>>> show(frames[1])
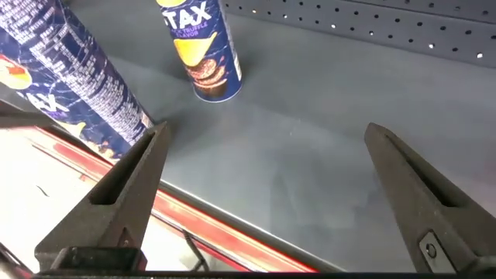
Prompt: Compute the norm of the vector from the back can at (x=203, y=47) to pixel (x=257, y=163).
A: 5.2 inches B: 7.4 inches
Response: A

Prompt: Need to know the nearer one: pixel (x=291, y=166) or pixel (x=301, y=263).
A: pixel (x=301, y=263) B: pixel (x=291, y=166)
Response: A

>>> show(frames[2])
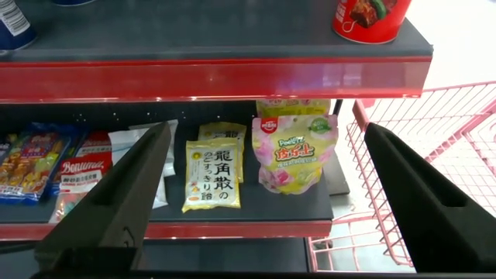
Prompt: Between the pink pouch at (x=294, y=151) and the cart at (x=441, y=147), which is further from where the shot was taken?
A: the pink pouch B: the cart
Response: B

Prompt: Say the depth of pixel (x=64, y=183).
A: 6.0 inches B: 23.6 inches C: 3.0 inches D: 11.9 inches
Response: B

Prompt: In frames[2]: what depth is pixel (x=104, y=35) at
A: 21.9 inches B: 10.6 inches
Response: B

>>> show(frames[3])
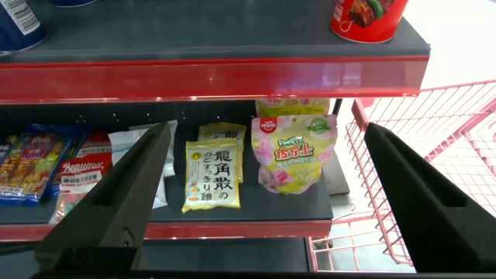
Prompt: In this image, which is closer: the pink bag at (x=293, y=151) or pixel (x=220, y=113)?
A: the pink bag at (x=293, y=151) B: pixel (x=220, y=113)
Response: A

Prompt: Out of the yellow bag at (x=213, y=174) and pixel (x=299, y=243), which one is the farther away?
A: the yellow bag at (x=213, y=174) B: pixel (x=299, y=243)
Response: B

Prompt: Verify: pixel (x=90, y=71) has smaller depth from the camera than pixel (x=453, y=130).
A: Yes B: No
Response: A

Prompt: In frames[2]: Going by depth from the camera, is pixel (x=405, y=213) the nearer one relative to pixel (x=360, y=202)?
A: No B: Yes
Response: B

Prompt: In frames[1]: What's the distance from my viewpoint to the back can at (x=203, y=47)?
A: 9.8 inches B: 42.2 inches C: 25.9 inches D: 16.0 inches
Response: A

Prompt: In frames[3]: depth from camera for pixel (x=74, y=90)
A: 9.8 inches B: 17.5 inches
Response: A

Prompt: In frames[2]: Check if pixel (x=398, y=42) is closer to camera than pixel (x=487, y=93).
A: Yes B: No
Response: A

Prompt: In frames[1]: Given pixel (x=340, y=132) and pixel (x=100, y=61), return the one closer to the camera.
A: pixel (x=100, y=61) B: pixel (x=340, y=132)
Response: A

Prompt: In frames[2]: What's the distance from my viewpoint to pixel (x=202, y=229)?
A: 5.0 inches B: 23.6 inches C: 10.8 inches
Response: B

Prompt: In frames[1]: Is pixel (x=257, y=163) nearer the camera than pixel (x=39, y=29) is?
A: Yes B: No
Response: B

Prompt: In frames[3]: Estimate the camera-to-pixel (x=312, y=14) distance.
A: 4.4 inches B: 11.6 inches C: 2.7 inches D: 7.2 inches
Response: B

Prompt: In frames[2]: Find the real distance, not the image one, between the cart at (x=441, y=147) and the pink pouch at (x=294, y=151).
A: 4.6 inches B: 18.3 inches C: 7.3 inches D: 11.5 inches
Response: B

